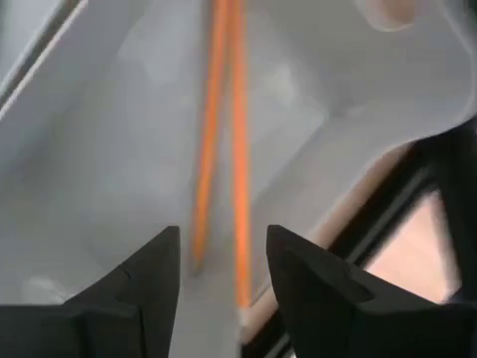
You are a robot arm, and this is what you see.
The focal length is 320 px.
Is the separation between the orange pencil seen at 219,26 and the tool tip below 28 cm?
Yep
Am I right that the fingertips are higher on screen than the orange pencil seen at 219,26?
Nope
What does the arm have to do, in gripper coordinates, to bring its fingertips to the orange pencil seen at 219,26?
Right: 0.4 cm / up: 7.3 cm / forward: 10.1 cm
